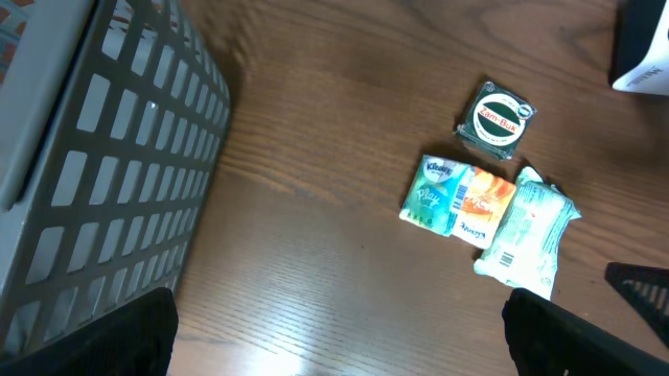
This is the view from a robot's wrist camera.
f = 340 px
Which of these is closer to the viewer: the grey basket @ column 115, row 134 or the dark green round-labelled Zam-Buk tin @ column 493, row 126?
The grey basket, it seems.

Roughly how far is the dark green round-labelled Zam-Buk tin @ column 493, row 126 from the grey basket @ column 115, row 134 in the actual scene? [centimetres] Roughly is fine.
Around 34 cm.

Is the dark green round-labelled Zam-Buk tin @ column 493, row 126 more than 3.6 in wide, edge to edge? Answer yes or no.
No.

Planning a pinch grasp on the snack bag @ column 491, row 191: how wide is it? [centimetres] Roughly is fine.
4 cm

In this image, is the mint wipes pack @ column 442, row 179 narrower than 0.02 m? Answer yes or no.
No.

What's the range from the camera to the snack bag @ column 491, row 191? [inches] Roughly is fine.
Somewhere near 14 in.

